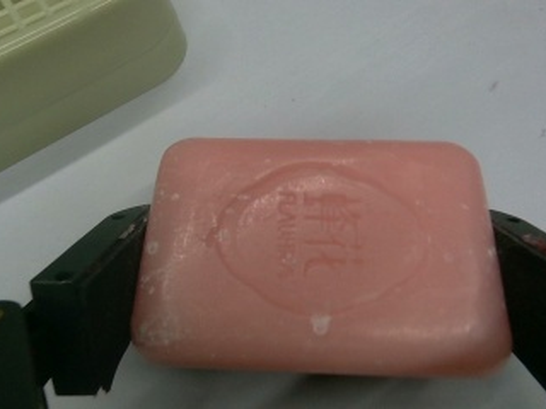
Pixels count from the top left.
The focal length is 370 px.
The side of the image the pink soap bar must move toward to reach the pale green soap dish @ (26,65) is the left.
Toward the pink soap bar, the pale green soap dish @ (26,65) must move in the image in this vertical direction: down.
